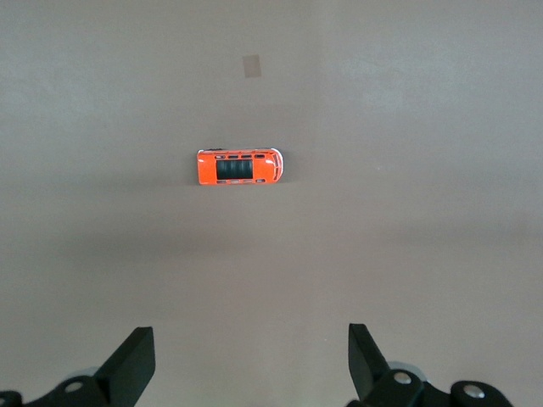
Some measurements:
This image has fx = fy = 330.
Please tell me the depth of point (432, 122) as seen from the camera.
19.4 inches
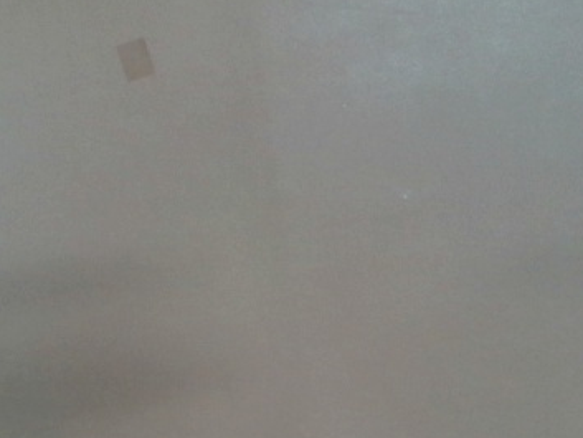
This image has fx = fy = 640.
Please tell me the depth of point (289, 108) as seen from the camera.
20.4 inches
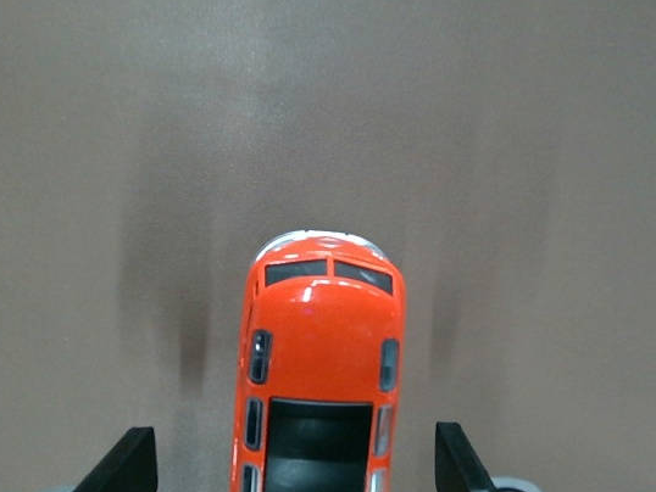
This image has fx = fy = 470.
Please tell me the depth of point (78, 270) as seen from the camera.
6.4 inches
